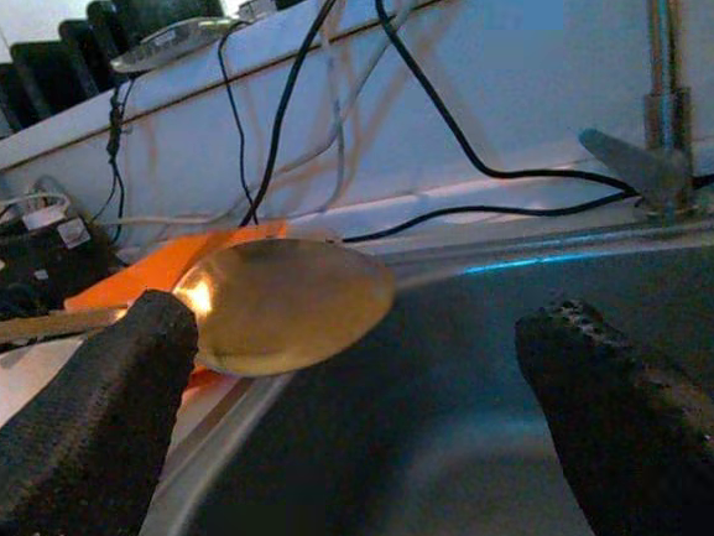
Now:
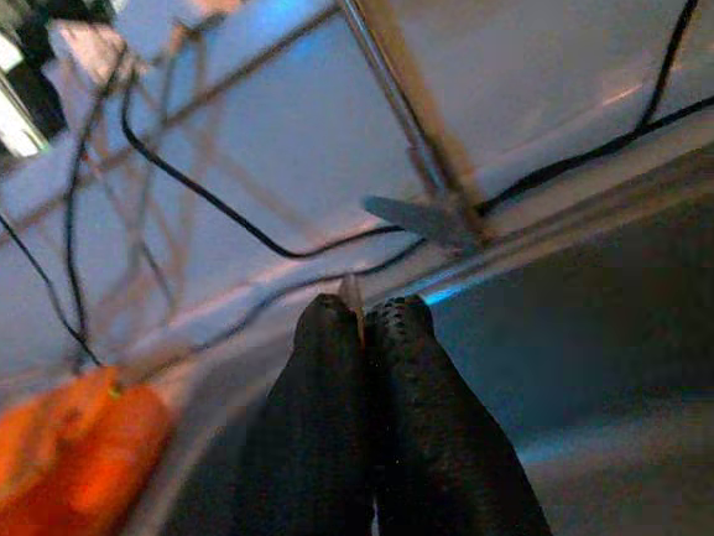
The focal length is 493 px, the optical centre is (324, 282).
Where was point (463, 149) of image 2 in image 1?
[696, 115]
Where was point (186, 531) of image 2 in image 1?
[322, 378]
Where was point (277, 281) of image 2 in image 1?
[444, 199]
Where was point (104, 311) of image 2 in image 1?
[275, 180]
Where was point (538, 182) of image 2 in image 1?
out of view
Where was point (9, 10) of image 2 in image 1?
out of view
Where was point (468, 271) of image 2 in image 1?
[661, 236]
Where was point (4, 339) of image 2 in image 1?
[180, 182]
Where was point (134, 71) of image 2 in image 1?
out of view
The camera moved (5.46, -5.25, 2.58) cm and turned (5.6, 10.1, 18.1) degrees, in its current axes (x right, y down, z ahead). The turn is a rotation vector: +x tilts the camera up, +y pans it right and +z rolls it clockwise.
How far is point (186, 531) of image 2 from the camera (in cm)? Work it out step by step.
Match in image 1: (322, 378)
Lens distortion: small
With the camera's turn undone = (322, 378) rotated by (-5.6, -10.1, -18.1) degrees = (273, 439)
Shift in y = 439 - 531 = -92 px
Pixels from centre = 439 - 282 = 157 px
Depth = (focal length * move down - pixels from centre * move ahead) / shift = (493 * (-5.25) - 157 * 2.58) / (-92) = (-2588.25 - 405.06) / (-92) = -2993.31 / (-92) = 32.5 cm
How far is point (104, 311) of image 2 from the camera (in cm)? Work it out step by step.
Match in image 1: (275, 180)
Lens distortion: small
With the camera's turn undone = (275, 180) rotated by (-5.6, -10.1, -18.1) degrees = (165, 260)
Shift in x = 165 - 104 = 61 px
Pixels from centre = 165 - 324 = -159 px
Depth = (focal length * move right - pixels from centre * move ahead) / shift = (493 * 5.46 - (-159) * 2.58) / 61 = (2691.78 - (-410.22)) / 61 = 3102 / 61 = 50.9 cm
